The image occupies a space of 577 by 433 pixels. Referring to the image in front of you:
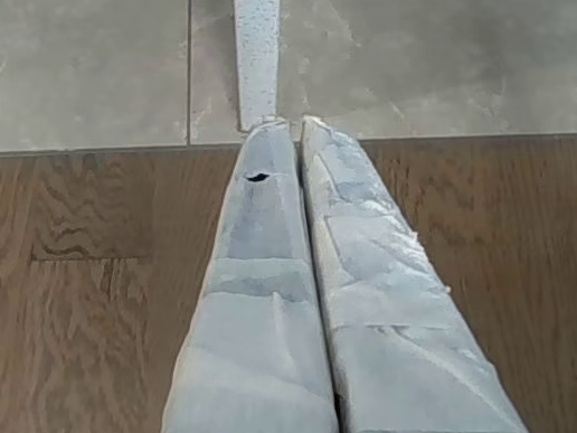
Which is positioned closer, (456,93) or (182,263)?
(182,263)

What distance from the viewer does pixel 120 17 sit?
901 mm

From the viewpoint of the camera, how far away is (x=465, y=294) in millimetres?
772

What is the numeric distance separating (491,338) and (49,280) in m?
0.46

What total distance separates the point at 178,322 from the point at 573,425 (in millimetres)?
392

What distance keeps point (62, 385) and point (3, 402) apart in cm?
5.8

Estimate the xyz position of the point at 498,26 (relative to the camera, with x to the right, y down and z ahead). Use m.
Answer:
(0.260, -0.239, 0.921)

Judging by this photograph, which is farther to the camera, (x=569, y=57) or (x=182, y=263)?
(x=569, y=57)

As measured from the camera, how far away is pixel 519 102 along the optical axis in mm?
872

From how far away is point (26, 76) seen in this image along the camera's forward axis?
0.86 metres

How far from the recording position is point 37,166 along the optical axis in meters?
0.81

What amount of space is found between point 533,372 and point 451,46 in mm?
398

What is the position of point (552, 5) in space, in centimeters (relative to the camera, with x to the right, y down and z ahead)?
(33.4, -27.0, 93.8)

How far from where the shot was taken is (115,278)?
75.6 cm

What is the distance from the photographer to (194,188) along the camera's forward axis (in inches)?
31.67

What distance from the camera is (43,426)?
27.21 inches

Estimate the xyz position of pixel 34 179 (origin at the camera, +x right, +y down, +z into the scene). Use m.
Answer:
(-0.287, -0.041, 0.798)

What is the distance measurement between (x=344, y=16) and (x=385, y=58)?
0.266ft

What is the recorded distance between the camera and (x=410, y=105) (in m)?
0.86

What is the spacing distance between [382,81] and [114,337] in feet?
1.41
